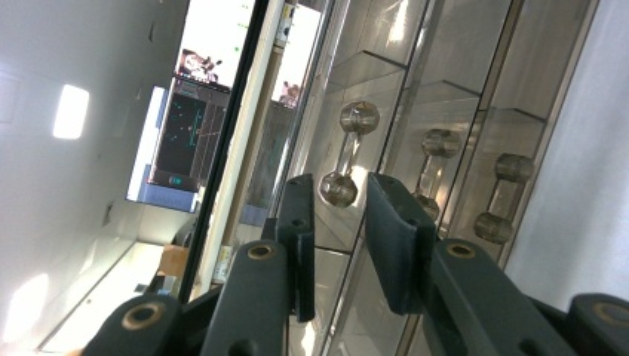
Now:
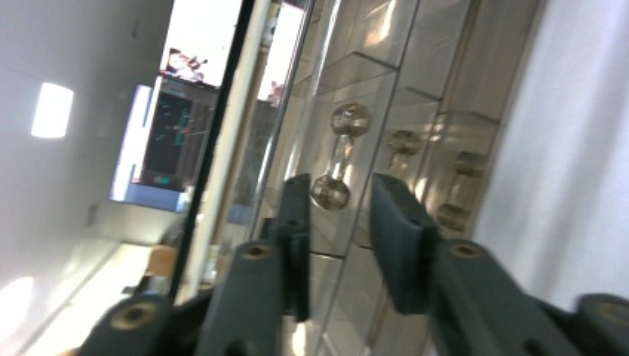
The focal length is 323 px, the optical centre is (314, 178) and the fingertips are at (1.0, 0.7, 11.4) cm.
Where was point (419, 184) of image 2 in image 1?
[455, 190]
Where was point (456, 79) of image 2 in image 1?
[499, 71]
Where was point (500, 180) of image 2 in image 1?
[549, 186]
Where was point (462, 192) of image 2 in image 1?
[504, 199]
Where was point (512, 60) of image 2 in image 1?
[564, 49]
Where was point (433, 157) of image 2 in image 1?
[472, 160]
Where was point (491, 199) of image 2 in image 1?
[539, 208]
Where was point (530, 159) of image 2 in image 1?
[586, 162]
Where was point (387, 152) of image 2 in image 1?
[420, 153]
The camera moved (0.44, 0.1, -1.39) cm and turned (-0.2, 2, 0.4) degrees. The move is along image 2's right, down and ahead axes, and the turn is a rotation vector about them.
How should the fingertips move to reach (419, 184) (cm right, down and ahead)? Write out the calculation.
In image 1: (455, 190)
Lens distortion: small
With the camera's turn undone = (455, 190) rotated by (0.2, -2, -0.4) degrees = (442, 188)
Disparity in x = 442 − 419 = 23 px
Pixels from centre = 442 − 314 = 128 px
Depth = (focal length × move right − pixels from centre × move ahead) / disparity = (323 × 0.44 − 128 × (-1.39)) / 23 = (142.12 − (-177.92)) / 23 = 320.04 / 23 = 13.9 cm
Right of the camera = (x − centre x) × depth / focal length = (419 − 314) × 13.9 / 323 = 4.5 cm
Down from the camera = (y − centre y) × depth / focal length = (184 − 178) × 13.9 / 323 = 0.3 cm
From the fingertips = (right, down, depth) − fingertips = (4.5, 0.3, 13.9) − (1.0, 0.7, 11.4) = (3.5, -0.4, 2.5) cm
Between the fingers? no
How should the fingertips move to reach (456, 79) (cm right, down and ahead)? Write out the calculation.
In image 1: (499, 71)
Lens distortion: small
With the camera's turn undone = (499, 71) rotated by (0.2, -2, -0.4) degrees = (484, 71)
Disparity in x = 484 − 456 = 28 px
Pixels from centre = 484 − 314 = 170 px
Depth = (focal length × move right − pixels from centre × move ahead) / disparity = (323 × 0.44 − 170 × (-1.39)) / 28 = (142.12 − (-236.3)) / 28 = 378.42 / 28 = 13.5 cm
Right of the camera = (x − centre x) × depth / focal length = (456 − 314) × 13.5 / 323 = 5.9 cm
Down from the camera = (y − centre y) × depth / focal length = (79 − 178) × 13.5 / 323 = -4.1 cm
From the fingertips = (right, down, depth) − fingertips = (5.9, -4.1, 13.5) − (1.0, 0.7, 11.4) = (4.9, -4.8, 2.1) cm
Between the fingers? no
